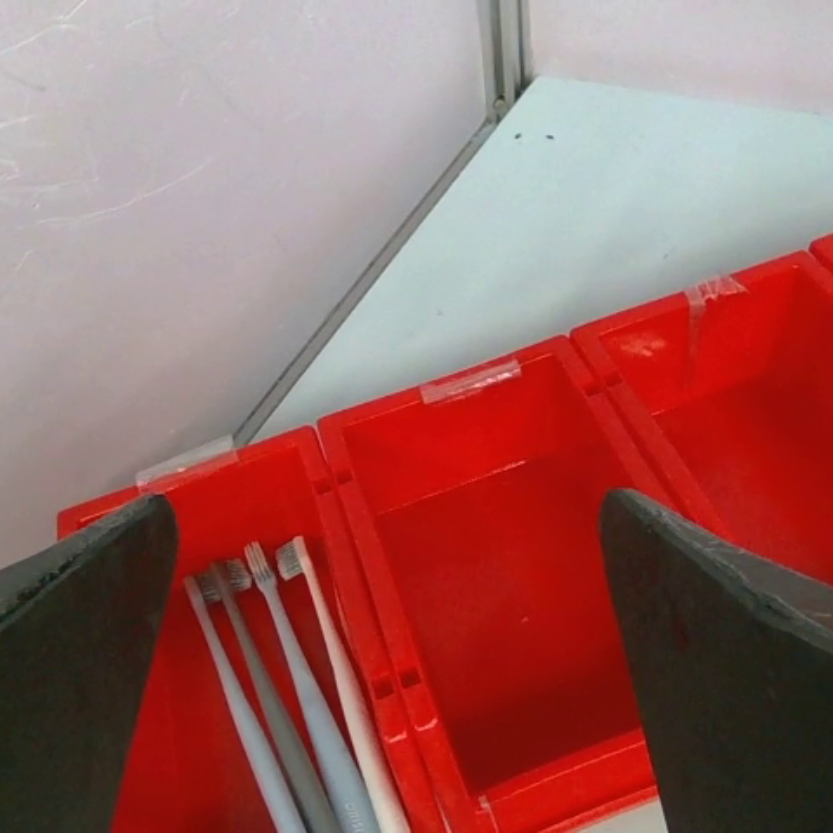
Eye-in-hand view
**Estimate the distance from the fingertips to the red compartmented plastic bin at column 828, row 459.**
Distance is 296 millimeters.

